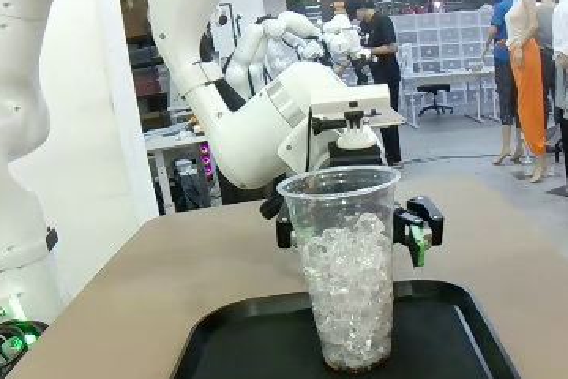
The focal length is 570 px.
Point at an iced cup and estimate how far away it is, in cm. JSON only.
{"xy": [340, 206], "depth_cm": 38.7}
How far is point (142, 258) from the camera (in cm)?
78.5
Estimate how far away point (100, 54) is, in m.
1.73
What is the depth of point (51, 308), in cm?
83.5
